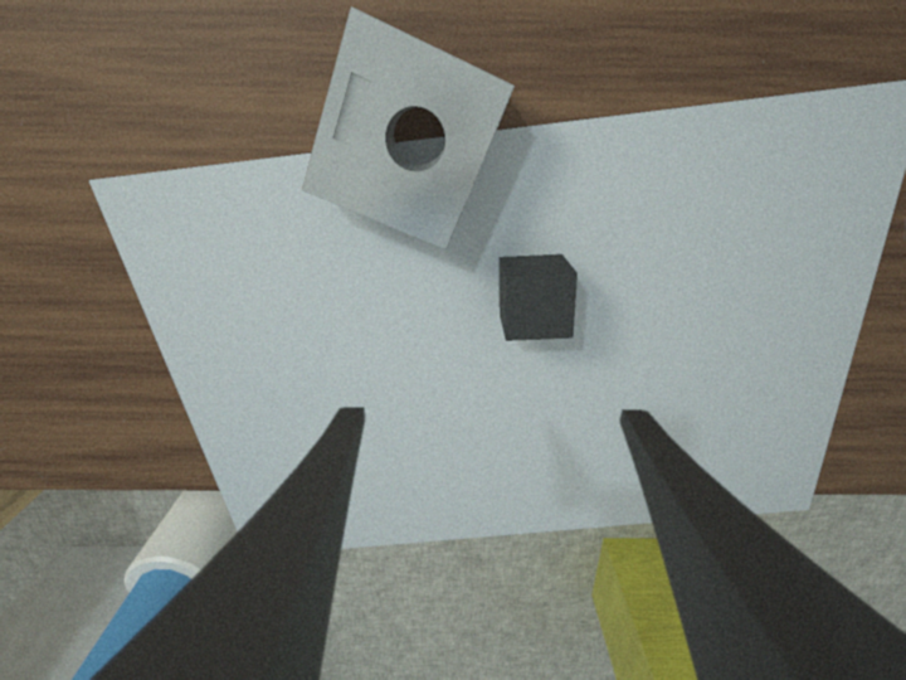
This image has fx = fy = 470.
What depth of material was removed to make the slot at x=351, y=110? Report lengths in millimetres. 3
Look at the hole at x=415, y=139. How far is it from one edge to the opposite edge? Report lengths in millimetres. 35
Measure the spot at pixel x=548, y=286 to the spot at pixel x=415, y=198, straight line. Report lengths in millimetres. 102
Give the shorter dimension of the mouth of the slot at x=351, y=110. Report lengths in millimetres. 12
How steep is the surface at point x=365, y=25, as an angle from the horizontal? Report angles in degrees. 0
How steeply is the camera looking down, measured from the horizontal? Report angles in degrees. 64
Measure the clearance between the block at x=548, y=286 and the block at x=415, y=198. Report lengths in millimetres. 43
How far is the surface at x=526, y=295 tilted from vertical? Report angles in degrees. 90
